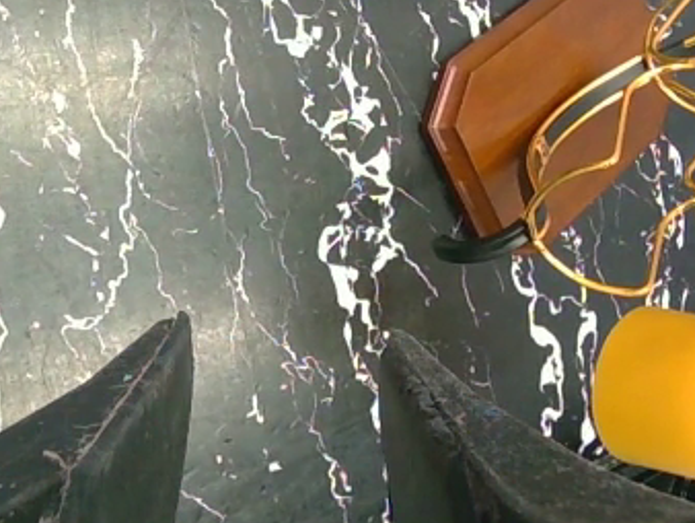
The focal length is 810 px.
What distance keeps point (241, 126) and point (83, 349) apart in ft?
0.443

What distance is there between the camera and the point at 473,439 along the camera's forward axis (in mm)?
93

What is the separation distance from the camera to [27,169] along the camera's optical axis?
0.349 metres

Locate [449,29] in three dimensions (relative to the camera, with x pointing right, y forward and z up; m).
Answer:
(0.060, 0.482, 0.138)

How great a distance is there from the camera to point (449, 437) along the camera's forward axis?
0.093 meters

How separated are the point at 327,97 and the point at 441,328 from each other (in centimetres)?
15.6

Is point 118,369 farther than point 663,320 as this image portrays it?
No

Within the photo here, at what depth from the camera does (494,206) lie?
1.606ft

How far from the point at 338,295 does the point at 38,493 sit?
37.9 centimetres

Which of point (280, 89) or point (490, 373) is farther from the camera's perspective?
point (490, 373)

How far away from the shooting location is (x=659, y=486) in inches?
24.01

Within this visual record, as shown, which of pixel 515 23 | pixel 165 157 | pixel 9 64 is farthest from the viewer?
pixel 515 23

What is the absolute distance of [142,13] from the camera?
0.374 meters

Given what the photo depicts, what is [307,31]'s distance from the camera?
42.7cm

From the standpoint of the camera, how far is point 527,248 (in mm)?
525

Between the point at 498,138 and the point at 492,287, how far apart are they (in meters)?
0.094

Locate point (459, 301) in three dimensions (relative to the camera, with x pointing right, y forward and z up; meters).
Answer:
(0.068, 0.500, -0.024)

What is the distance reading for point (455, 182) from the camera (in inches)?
18.85

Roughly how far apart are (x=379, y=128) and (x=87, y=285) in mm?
186

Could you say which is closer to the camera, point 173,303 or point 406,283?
point 173,303

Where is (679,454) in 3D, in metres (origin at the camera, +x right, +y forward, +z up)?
(0.154, 0.387, -0.089)

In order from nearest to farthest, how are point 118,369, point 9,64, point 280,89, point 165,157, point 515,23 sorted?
point 118,369 < point 9,64 < point 165,157 < point 280,89 < point 515,23

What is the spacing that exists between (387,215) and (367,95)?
0.068 m
